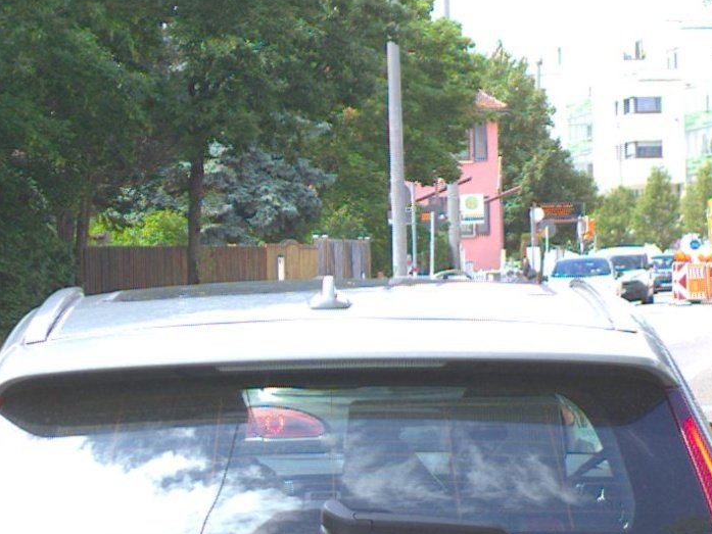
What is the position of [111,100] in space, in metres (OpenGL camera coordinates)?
(-4.42, 3.01, -63.39)

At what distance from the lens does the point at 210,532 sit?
604cm

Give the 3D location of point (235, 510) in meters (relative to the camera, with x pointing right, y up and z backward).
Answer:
(-0.22, -0.43, -6.29)

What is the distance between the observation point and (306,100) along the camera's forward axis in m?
59.2

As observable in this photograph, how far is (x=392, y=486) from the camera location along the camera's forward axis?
7033 millimetres

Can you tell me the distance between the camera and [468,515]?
23.5 feet

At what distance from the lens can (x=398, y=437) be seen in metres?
7.08

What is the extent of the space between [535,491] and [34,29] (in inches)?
1653

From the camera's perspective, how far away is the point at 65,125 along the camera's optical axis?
54232mm

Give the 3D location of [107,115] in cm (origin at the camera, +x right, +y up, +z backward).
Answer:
(-433, 262, -6102)

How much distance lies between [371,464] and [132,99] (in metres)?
52.8

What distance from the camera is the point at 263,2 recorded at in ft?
159

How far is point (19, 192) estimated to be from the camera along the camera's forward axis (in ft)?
186

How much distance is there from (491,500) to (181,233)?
6487 cm

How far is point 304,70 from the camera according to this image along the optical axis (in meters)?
59.6

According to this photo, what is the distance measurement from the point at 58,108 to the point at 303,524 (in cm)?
4766
